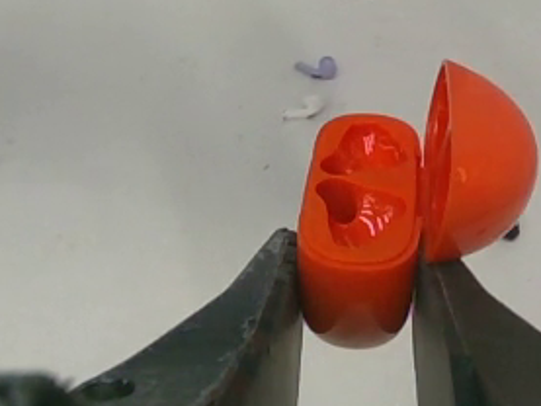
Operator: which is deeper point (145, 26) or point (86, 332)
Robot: point (145, 26)
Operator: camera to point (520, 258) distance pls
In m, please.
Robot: 0.453 meters
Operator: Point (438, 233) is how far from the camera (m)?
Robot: 0.118 meters
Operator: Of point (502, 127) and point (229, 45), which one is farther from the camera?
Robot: point (229, 45)
